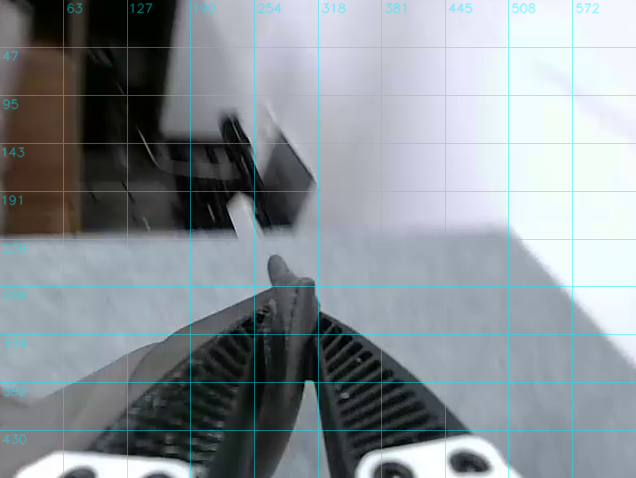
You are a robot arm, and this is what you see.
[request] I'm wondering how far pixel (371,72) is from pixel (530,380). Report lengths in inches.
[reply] 24.1 inches
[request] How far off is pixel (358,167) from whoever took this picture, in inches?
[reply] 38.1 inches
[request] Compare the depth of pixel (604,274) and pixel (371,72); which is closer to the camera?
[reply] pixel (604,274)
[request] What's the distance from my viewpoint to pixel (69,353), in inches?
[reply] 15.8 inches
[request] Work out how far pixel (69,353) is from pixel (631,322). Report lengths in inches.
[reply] 24.4 inches
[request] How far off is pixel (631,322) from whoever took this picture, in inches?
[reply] 23.4 inches
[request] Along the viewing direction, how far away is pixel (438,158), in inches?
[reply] 31.6 inches
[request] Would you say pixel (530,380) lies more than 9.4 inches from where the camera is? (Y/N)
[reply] Y
